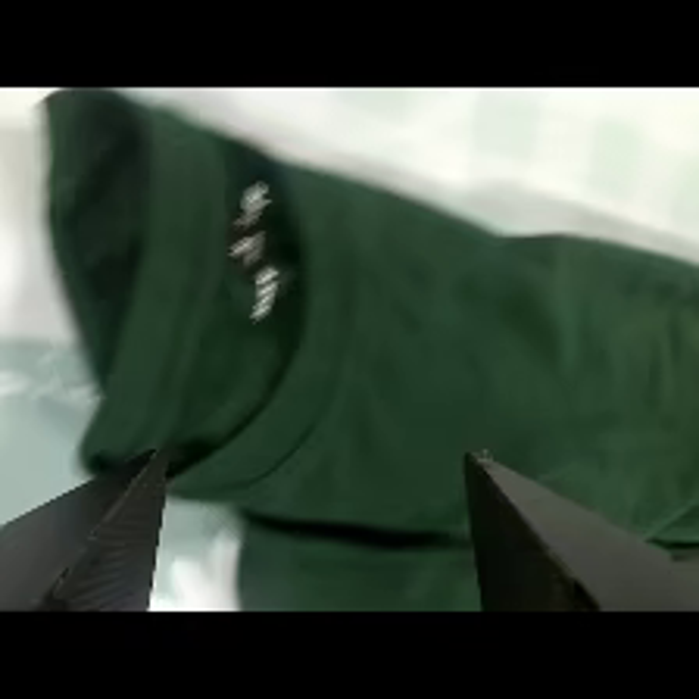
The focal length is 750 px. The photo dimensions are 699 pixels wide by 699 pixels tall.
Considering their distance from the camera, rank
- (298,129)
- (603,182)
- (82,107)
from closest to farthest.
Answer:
(82,107), (298,129), (603,182)

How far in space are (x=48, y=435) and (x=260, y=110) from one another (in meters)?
0.148

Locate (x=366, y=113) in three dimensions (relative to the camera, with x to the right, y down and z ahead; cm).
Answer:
(1.7, -10.5, 31.8)

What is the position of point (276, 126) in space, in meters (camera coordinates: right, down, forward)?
(-0.020, -0.094, 0.301)

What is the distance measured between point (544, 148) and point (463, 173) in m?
0.054

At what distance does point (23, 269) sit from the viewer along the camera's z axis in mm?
258

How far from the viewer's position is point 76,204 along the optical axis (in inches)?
9.39

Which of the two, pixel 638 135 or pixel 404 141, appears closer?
pixel 404 141

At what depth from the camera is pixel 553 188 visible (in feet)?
1.269

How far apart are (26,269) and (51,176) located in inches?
1.36

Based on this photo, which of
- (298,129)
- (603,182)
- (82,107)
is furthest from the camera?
(603,182)

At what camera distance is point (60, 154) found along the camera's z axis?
24.0cm

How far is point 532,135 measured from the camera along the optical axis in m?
0.372

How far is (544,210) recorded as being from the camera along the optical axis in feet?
1.269

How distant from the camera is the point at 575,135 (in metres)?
0.389

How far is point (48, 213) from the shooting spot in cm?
24.9

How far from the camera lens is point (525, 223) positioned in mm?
381

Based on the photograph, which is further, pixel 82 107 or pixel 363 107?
pixel 363 107

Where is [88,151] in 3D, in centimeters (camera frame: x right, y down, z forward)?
(-7.4, -6.6, 23.5)

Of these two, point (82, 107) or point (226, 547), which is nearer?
point (82, 107)

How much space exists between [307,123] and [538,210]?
14.2 centimetres

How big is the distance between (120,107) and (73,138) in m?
0.019

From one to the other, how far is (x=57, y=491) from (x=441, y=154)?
0.721ft
